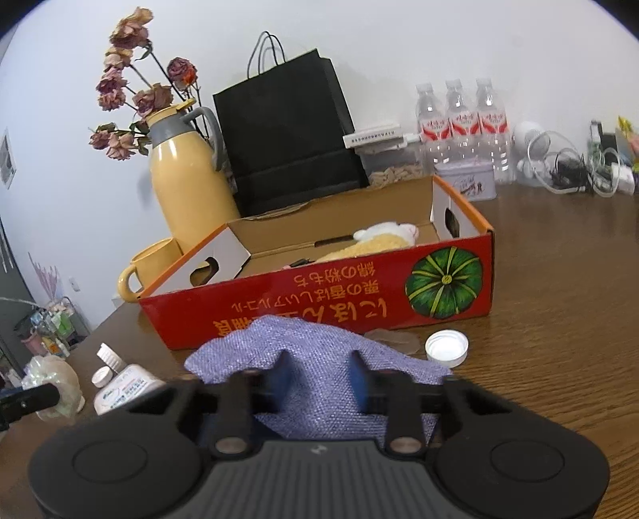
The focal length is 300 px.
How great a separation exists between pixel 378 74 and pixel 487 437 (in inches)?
25.51

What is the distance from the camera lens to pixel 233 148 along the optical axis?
55.3 cm

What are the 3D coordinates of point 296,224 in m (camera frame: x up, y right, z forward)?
(0.095, -0.036, 0.438)

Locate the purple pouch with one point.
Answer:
(319,359)

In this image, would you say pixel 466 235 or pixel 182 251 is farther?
pixel 182 251

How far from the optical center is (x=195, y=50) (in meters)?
0.524

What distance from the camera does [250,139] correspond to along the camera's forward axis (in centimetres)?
53.6

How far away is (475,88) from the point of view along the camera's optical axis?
1.446 ft

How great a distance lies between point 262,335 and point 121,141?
1.980 feet

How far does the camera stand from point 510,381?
0.501ft

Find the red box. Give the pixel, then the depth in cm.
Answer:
(399, 295), 21.2 cm

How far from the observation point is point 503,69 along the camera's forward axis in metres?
0.397

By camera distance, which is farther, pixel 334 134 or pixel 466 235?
pixel 334 134

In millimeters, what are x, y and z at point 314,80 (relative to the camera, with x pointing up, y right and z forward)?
(366, -10, 431)

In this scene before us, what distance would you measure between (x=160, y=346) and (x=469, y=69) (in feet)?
2.372

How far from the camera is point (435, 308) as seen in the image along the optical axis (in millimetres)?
213

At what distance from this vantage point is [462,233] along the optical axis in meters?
0.249

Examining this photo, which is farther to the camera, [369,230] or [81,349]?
[81,349]

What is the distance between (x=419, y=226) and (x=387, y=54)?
15.48 inches
